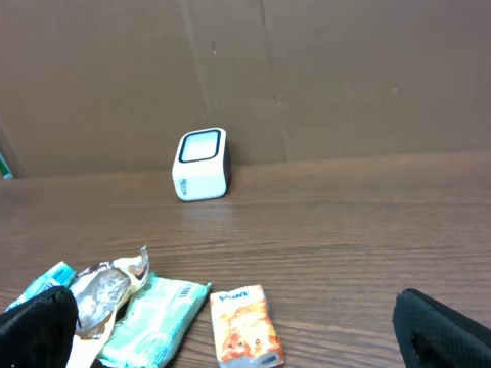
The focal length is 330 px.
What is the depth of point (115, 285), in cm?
34.5
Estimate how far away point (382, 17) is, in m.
0.487
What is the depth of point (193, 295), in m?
0.335
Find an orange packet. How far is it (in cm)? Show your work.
Position in the image: (248, 346)
Opposite edges: (214, 334), (272, 324)
Span in pixels = sqrt((272 - 214)^2 + (334 - 324)^2) = 59 px
Actual span: about 5.0 cm
Distance from the camera = focal length * actual span / span in pixels = 330 * 5.0 / 59 = 28.0 cm
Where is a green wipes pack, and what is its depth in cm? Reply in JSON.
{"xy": [143, 342], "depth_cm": 28.4}
